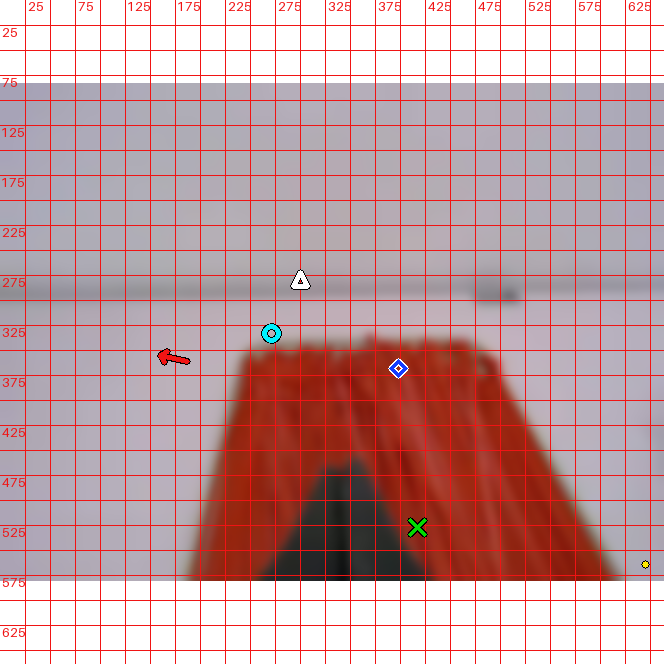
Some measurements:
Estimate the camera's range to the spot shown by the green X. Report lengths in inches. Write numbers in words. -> ten inches
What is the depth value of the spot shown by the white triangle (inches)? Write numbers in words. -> twenty-three inches
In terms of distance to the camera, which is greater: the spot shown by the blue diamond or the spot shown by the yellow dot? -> the spot shown by the blue diamond
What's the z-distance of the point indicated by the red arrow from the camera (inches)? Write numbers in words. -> seventeen inches
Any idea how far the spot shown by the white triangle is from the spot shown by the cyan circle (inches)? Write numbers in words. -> five inches
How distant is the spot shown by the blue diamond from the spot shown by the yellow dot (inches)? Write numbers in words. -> nine inches
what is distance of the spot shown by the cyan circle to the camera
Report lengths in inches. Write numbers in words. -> nineteen inches
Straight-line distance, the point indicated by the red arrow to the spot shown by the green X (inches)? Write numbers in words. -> thirteen inches
